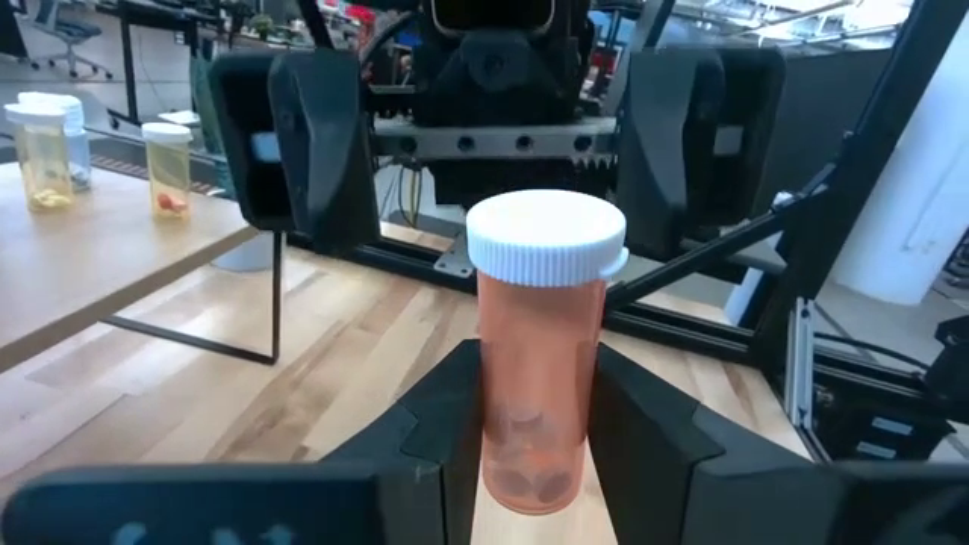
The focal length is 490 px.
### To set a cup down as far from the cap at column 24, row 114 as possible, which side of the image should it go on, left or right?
right

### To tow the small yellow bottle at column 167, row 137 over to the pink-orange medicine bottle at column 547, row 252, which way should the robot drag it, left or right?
right

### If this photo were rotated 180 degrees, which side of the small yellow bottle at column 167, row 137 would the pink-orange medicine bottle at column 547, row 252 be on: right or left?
left

